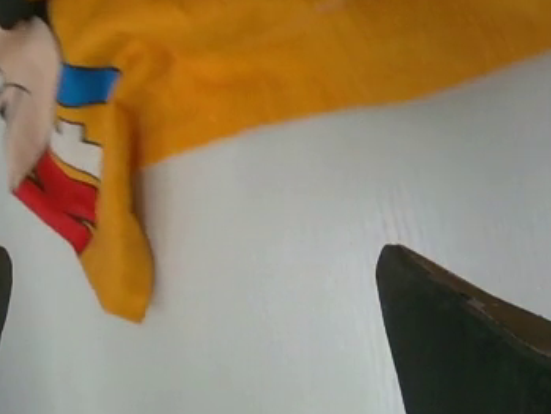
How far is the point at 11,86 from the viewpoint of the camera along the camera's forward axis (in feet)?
1.281

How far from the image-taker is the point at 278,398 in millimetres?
318

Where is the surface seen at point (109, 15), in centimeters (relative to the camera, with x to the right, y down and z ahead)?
(-7.9, -9.1, 28.3)

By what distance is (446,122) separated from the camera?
0.237 metres

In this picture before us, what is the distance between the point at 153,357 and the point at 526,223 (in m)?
0.235

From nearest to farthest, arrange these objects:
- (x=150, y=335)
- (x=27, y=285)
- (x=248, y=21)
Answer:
(x=248, y=21)
(x=150, y=335)
(x=27, y=285)

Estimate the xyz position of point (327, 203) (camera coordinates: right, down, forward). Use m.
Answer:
(0.022, -0.002, 0.276)

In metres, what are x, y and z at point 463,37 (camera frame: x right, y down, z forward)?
(0.066, -0.060, 0.222)

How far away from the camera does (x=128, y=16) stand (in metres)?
0.272

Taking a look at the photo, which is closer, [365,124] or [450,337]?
[450,337]

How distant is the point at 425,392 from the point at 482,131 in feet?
0.427

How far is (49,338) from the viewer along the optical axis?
450 millimetres

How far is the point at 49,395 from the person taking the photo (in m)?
0.467

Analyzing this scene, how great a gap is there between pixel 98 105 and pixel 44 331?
20.3 centimetres

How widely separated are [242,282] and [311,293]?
42 millimetres

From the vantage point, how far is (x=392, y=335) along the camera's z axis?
144 mm

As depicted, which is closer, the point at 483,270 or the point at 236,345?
the point at 483,270

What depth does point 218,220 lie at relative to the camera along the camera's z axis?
1.047ft

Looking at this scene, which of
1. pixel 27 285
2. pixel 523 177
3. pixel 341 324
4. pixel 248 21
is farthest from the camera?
pixel 27 285

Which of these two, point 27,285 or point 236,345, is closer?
point 236,345

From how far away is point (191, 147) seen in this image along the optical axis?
0.318 m

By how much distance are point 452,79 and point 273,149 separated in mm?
90

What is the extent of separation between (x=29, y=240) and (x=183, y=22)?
0.254m
